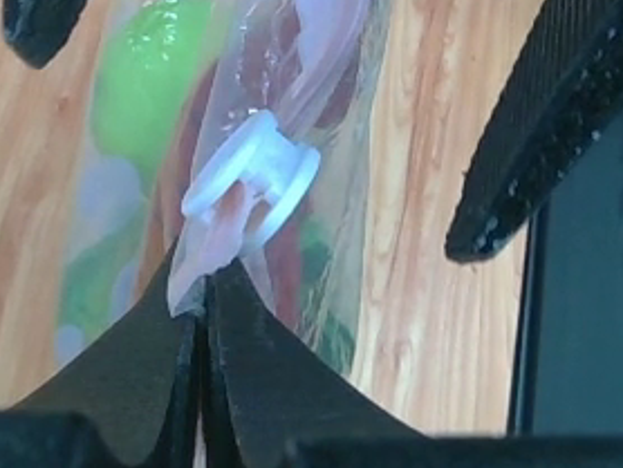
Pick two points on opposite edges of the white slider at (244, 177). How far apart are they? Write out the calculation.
True span ≈ 1.1 cm
Edges: (214, 152), (290, 215)
Apparent span = √((290 - 214)² + (215 - 152)²) = 99 px
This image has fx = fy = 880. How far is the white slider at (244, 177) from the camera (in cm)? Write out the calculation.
Depth = focal length × true span / apparent span = 880 × 1.1 / 99 = 9.8 cm
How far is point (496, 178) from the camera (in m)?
0.095
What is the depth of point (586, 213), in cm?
46.7
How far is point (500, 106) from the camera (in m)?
0.106
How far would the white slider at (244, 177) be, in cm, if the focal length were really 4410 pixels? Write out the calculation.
Depth = focal length × true span / apparent span = 4410 × 1.1 / 99 = 49.0 cm
